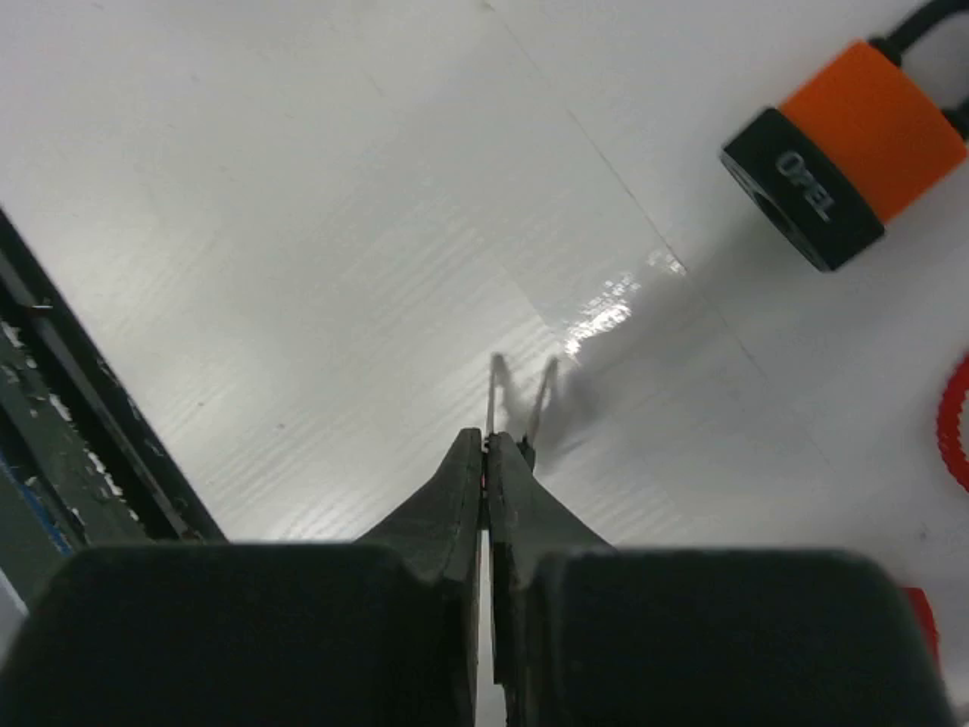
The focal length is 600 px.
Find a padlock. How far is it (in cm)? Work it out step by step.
Pixel: (836, 159)
Endpoints: (832, 63), (927, 188)
Span in the image = √((927 - 832)² + (188 - 63)²) = 157 px
Physical span ≈ 4.0 cm
Depth = focal length · physical span / span in the image = 600 · 4.0 / 157 = 15.3 cm
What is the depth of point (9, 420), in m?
0.32
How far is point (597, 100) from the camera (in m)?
0.18
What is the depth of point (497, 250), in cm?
20.7
